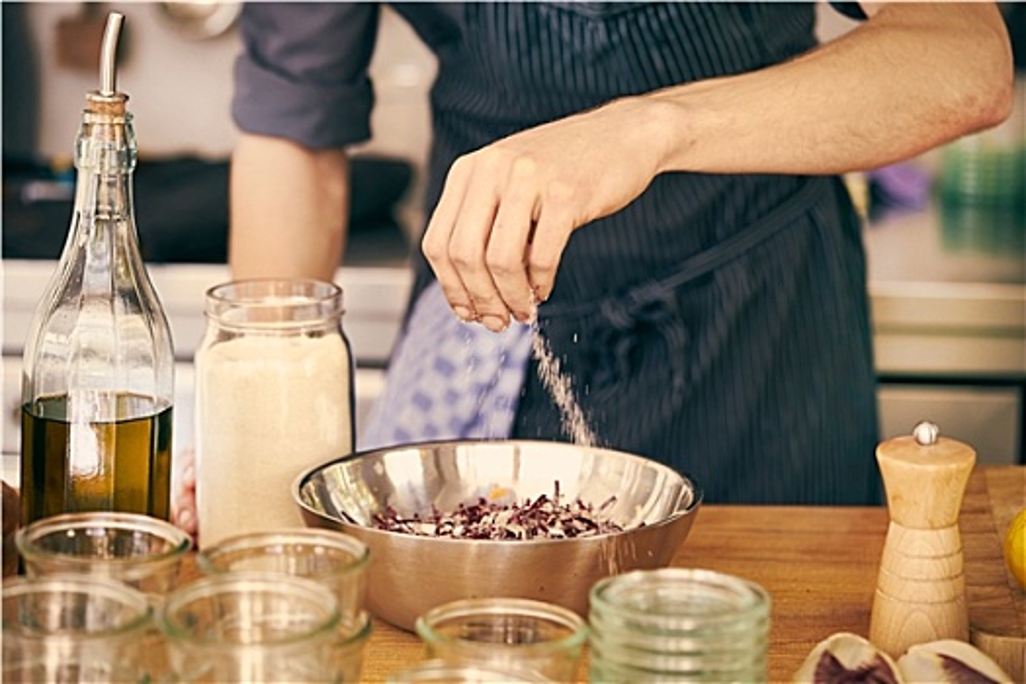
To grasp the mason jar seen at (268, 401), the gripper must open about 0.09 m.
The distance from the camera to the mason jar seen at (268, 401) is 1.48 m.
Side to side, the width of the olive oil bottle is about 0.08 m.
From one end to the other, the wooden pepper grinder is roughly 0.12 m.
Measured along its longest side, the shredded red cabbage is about 0.14 m.
A ruler laid along the mason jar seen at (268, 401) would read about 0.15 m.
